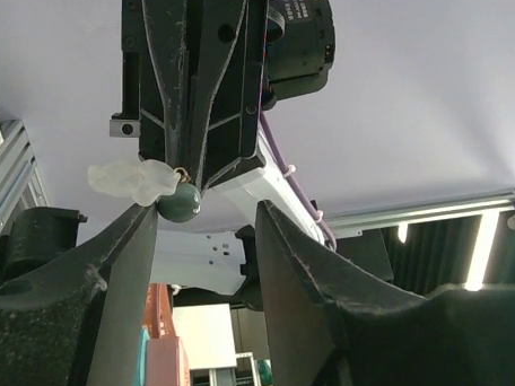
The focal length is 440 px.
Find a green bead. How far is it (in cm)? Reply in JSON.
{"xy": [181, 203], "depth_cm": 14.6}
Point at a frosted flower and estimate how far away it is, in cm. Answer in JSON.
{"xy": [130, 178], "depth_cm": 13.9}
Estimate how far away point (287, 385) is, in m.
0.09
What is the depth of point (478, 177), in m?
0.87
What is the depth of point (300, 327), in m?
0.08
